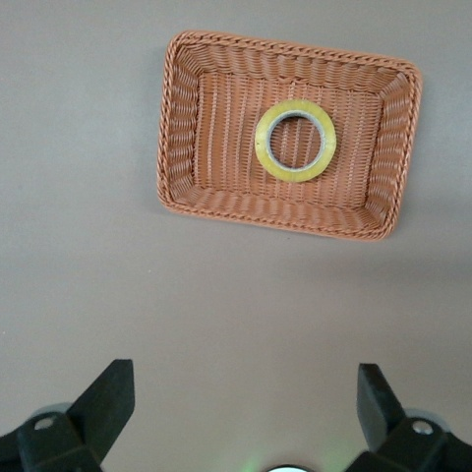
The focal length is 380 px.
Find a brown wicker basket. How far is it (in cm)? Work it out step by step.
Location: (224, 79)
Edge pixels: (161, 118), (409, 153)
Apparent size = √((409 − 161)² + (153 − 118)²) = 250 px
Physical size ≈ 34.3 cm
Distance = focal length × physical size / apparent size = 380 × 34.3 / 250 = 52.1 cm
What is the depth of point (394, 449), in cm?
9.5
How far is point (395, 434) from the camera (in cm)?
10.4
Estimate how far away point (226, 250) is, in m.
0.619
